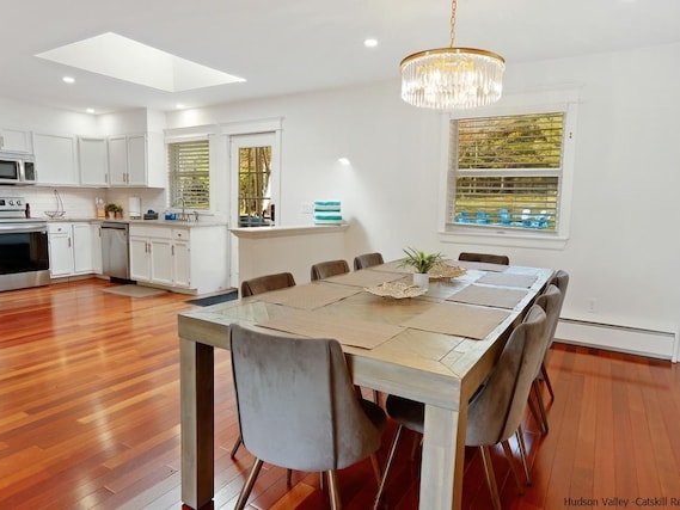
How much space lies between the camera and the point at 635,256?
145 inches

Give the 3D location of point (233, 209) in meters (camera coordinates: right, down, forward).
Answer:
(-1.44, -0.61, 6.01)

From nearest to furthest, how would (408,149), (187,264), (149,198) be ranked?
(408,149) → (187,264) → (149,198)

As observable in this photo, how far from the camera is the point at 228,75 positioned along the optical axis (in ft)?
16.0

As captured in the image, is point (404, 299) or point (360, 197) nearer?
point (404, 299)

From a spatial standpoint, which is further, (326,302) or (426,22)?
(426,22)

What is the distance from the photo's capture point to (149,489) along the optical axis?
190 centimetres

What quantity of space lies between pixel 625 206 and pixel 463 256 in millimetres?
1389

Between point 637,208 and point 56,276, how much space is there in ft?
22.9

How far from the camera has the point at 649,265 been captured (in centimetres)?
365

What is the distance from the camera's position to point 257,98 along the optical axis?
5557mm

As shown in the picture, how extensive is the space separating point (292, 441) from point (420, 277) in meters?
1.30

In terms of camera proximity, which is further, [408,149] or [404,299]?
[408,149]

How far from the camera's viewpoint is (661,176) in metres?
3.54

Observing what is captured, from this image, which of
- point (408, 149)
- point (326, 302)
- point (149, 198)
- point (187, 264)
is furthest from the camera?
point (149, 198)

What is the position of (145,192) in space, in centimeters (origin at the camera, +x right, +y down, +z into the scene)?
(-297, -95, 678)

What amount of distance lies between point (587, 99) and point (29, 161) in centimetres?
673

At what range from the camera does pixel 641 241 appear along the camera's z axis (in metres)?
3.66

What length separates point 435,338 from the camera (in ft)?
5.22

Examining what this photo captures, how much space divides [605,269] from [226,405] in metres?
3.29

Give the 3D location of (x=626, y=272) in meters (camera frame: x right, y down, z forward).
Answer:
(2.44, 0.15, 3.74)

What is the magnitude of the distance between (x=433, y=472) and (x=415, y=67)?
208 centimetres

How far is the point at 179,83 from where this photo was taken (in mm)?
5300
